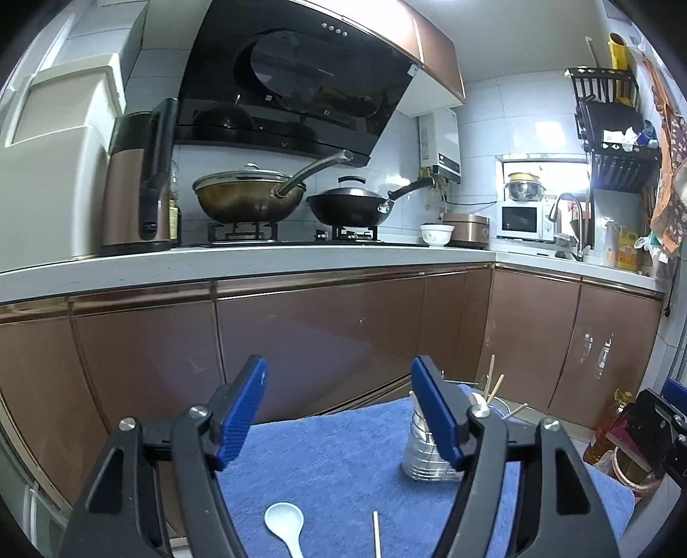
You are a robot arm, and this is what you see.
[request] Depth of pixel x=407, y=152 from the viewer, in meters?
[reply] 1.438 meters
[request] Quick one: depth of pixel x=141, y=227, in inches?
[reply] 12.9 inches
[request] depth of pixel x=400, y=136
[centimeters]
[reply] 138.9 centimeters
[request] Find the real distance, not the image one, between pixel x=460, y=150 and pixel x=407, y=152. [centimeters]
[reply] 55.7 centimeters
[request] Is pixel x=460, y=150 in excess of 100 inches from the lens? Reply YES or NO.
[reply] NO
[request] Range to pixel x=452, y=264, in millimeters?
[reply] 837 millimeters
